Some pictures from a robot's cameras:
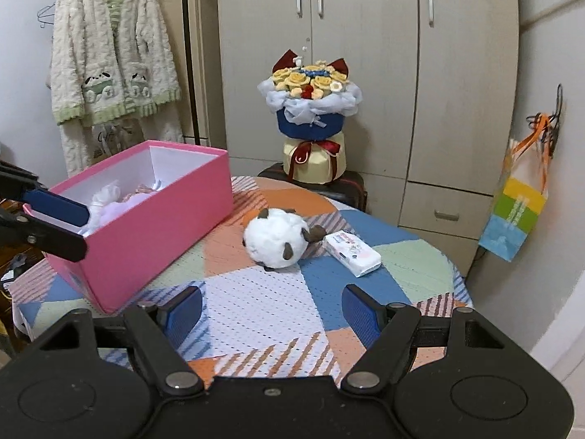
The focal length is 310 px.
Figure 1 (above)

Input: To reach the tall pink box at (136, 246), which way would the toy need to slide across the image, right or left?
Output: Left.
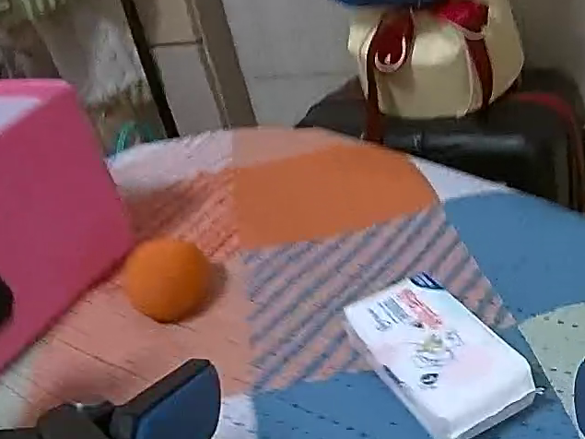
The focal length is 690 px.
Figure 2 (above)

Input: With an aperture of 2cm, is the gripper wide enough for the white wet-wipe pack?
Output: No.
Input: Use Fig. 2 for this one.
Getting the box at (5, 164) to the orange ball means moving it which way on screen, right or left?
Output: Right.
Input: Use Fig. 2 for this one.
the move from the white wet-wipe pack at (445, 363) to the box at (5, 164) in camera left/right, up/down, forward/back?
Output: 21.8cm to the left, then 8.2cm up, then 5.6cm forward.
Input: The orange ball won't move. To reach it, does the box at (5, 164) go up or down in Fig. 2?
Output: Down.
